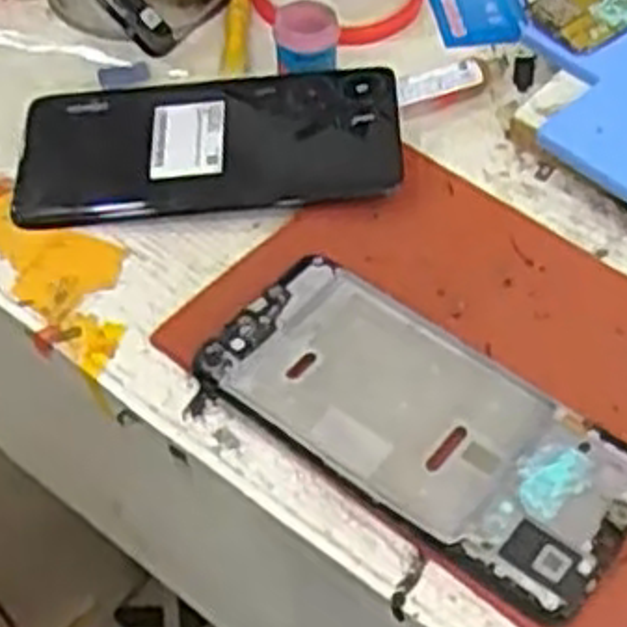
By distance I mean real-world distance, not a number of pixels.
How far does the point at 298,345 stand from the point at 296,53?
6.15 inches

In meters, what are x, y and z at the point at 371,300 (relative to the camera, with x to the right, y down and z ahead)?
(0.023, -0.005, 0.477)

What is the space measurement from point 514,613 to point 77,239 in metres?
0.236

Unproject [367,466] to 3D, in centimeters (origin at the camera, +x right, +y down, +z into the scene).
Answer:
(2.0, 5.3, 43.0)

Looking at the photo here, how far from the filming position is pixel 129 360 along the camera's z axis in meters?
0.471

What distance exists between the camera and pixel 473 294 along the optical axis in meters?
0.480

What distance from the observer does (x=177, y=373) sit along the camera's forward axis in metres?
0.462

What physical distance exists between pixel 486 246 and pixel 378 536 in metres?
0.134

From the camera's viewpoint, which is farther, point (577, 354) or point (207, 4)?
point (207, 4)

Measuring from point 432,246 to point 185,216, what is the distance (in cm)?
10.6

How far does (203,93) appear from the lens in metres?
0.540

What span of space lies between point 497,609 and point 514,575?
0.46 inches

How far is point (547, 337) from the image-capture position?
46.6 cm

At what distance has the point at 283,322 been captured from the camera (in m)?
0.468

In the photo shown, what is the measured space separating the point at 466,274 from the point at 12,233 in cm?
18.9

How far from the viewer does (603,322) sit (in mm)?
470

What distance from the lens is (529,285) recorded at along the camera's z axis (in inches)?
19.00

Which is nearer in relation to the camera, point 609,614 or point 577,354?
point 609,614

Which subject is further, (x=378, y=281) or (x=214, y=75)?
(x=214, y=75)

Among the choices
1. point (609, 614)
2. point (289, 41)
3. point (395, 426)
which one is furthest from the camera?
point (289, 41)

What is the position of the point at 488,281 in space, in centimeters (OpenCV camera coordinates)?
(7.0, -1.2, 48.1)

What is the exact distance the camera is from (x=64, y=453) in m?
0.600

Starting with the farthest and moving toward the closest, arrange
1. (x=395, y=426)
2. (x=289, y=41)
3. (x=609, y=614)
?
(x=289, y=41) → (x=395, y=426) → (x=609, y=614)
